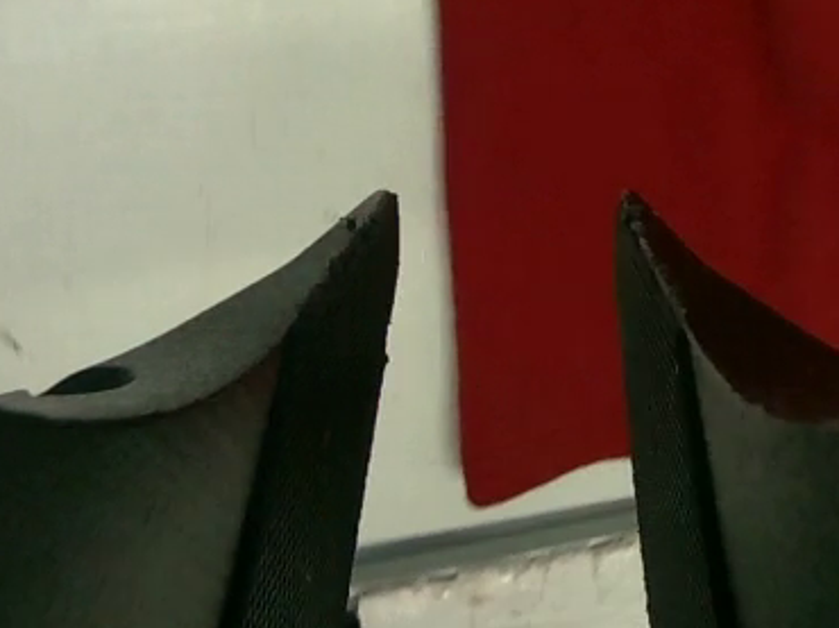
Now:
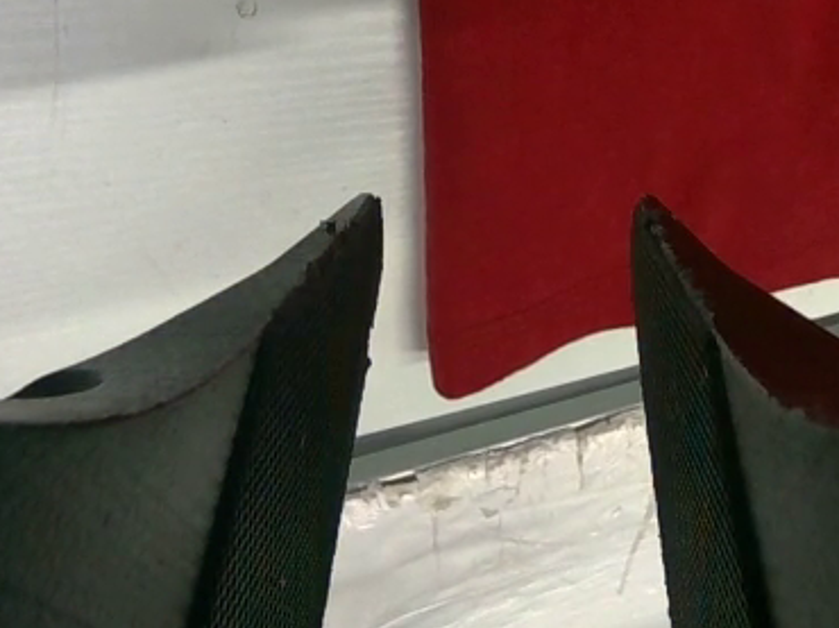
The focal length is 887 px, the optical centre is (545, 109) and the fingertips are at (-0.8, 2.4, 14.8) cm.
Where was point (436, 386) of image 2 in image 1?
[469, 493]
